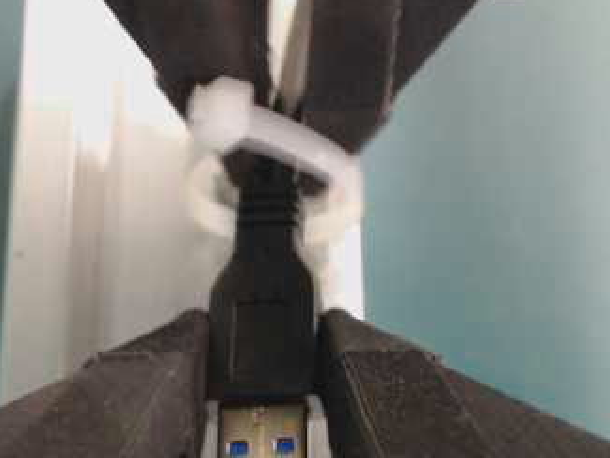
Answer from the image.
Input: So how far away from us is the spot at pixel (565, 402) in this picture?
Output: 21 cm
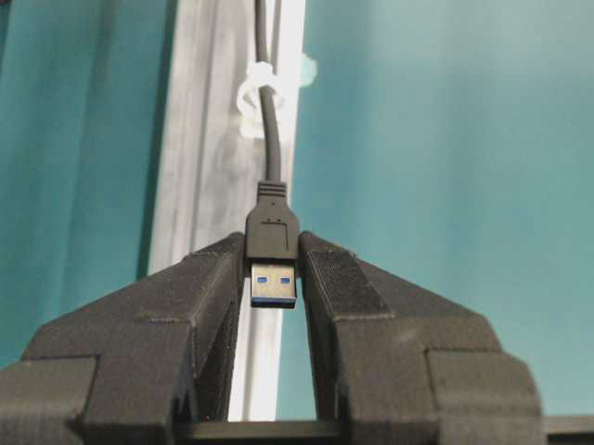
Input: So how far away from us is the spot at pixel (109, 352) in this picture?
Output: 8 cm
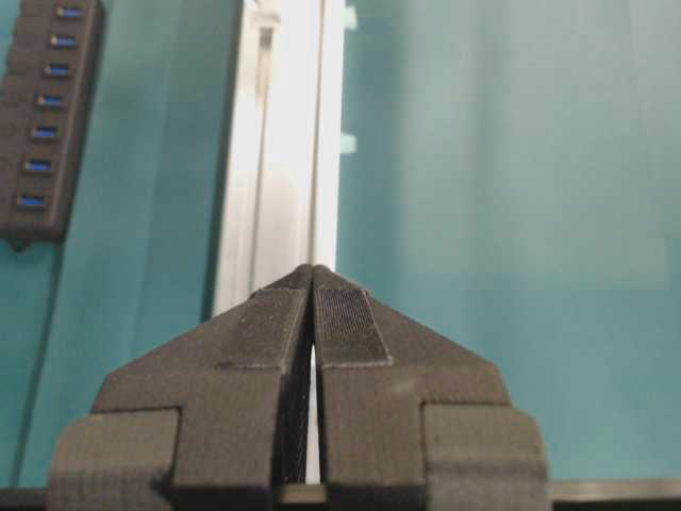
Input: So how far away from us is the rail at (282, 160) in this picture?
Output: 39 cm
